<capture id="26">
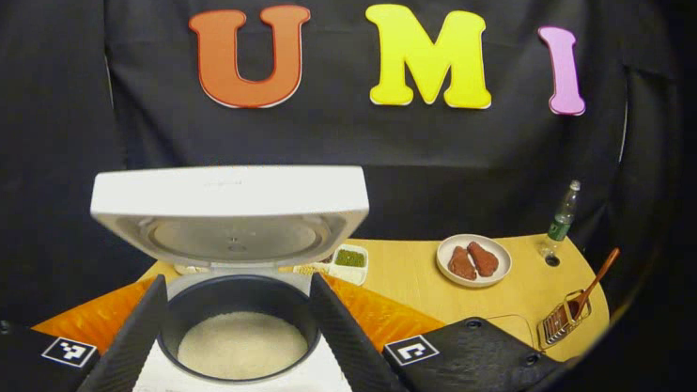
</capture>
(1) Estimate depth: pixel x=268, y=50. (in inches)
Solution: 24.6 inches
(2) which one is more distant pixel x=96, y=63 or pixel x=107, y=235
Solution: pixel x=107, y=235
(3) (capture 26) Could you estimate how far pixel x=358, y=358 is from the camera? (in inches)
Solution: 3.7 inches
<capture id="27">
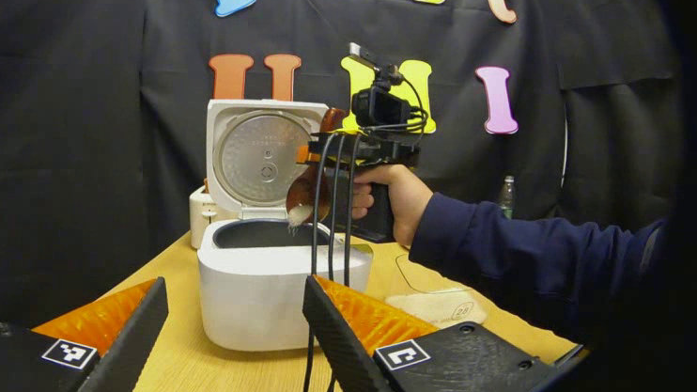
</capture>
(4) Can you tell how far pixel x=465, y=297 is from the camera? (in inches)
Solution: 21.7 inches
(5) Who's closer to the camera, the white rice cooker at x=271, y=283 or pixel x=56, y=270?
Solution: the white rice cooker at x=271, y=283
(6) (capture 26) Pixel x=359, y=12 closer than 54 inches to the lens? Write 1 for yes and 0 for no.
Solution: 1
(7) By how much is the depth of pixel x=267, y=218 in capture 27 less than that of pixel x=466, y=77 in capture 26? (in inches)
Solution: 5.5 inches
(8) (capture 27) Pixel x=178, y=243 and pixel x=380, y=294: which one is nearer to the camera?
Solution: pixel x=380, y=294
